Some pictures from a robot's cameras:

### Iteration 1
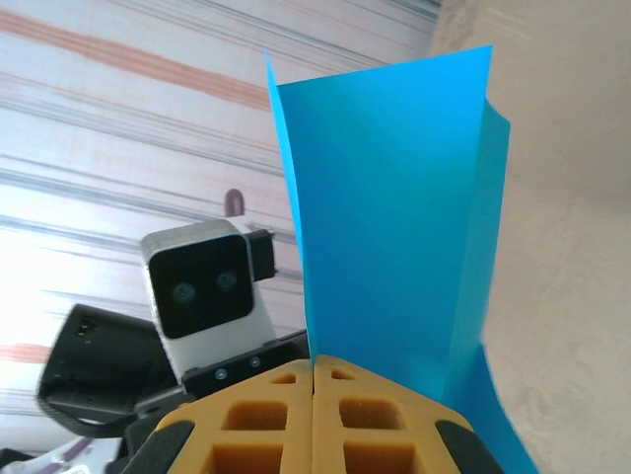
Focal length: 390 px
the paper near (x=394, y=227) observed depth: 4.1 inches.
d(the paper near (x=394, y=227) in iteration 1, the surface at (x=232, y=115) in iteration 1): 23.4 inches.

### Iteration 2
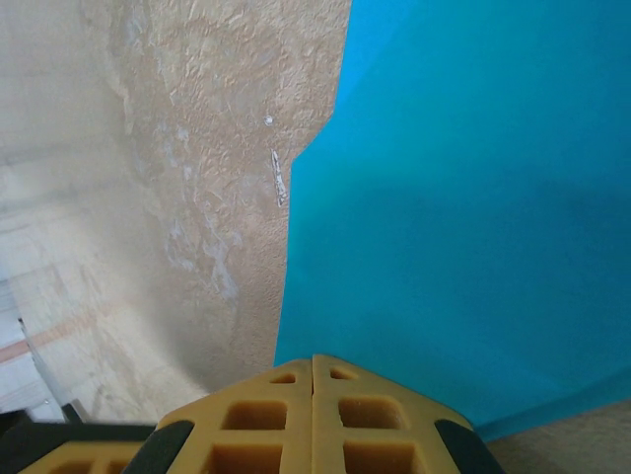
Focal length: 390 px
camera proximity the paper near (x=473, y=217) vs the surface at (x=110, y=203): The paper near (x=473, y=217).

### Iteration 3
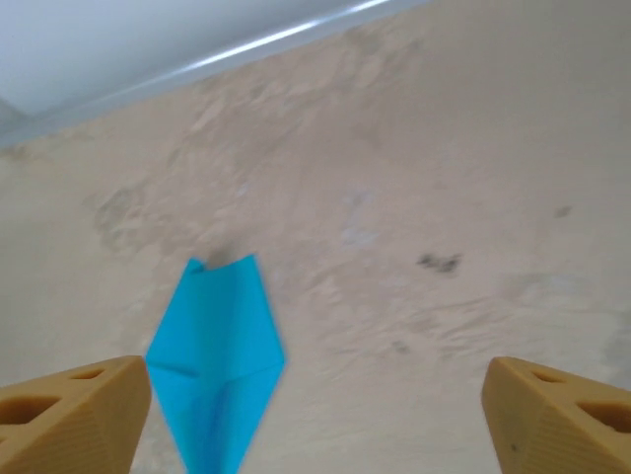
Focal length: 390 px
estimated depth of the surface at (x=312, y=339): 12.6 inches.
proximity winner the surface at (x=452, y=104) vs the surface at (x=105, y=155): The surface at (x=452, y=104).
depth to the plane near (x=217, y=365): 12.9 inches.

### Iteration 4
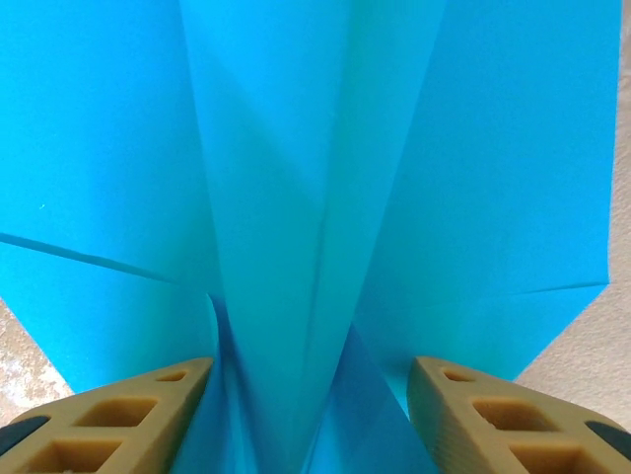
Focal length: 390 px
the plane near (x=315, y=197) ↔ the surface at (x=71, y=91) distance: 2.1 inches.
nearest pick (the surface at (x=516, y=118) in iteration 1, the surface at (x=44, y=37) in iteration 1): The surface at (x=516, y=118) in iteration 1.
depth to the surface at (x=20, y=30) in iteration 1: 21.8 inches.
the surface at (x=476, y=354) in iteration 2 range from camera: 2.5 inches.
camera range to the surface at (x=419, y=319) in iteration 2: 2.7 inches.
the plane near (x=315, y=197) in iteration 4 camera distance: 3.0 inches.
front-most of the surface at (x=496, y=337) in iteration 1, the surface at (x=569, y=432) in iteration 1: The surface at (x=569, y=432) in iteration 1.
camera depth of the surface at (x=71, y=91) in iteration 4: 3.0 inches.
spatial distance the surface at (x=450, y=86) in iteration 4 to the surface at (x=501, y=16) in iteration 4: 0.6 inches.
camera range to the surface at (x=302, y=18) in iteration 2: 2.6 inches.
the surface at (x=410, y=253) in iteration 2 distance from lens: 2.6 inches.
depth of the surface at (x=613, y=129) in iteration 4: 3.1 inches.
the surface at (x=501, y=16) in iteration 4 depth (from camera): 2.8 inches.
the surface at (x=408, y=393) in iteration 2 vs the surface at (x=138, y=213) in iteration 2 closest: The surface at (x=408, y=393) in iteration 2.
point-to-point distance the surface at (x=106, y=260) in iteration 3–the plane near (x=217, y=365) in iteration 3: 6.9 inches.
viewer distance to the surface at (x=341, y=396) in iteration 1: 2.8 inches.
